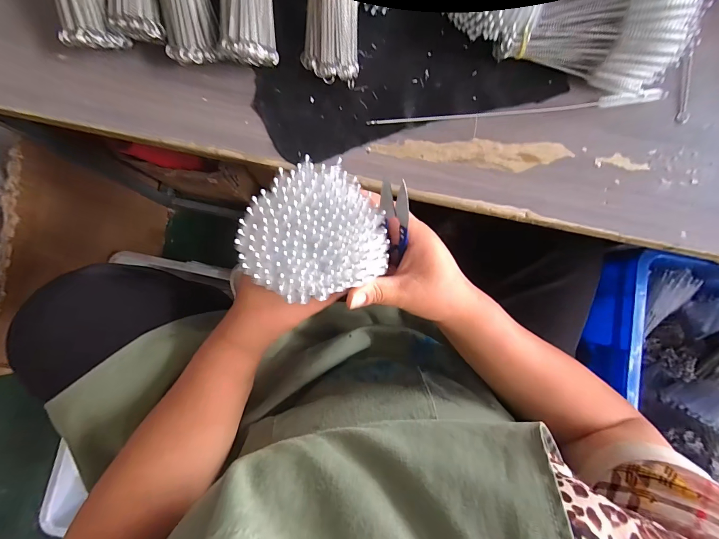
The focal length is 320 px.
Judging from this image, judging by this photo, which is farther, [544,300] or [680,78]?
[544,300]

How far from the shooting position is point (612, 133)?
0.317m

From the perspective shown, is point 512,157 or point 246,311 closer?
point 246,311

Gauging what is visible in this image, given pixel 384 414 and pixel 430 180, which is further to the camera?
pixel 430 180

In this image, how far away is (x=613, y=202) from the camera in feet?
1.013

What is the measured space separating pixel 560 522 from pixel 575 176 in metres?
0.291

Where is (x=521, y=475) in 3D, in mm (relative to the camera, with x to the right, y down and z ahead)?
(81, 103, 162)

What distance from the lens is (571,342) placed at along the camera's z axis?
1.446 feet

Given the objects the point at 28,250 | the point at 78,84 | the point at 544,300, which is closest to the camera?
the point at 78,84

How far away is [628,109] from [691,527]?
33.8 centimetres

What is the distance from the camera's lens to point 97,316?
31.3 cm

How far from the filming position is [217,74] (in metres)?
0.310

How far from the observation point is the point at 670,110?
316 millimetres

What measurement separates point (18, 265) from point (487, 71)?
2.500 ft

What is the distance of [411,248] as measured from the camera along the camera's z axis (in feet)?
0.855

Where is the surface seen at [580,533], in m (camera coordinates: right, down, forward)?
(0.096, 0.115, 0.140)

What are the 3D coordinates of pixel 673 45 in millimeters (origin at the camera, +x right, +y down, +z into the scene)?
(254, -181, 260)

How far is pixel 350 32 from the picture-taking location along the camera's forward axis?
0.274m

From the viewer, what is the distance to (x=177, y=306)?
34.7 cm

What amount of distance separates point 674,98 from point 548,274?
216mm

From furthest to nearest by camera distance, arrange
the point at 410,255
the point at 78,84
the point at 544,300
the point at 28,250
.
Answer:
the point at 28,250 → the point at 544,300 → the point at 78,84 → the point at 410,255

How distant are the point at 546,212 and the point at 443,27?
0.207 m

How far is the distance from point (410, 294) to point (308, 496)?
147 millimetres
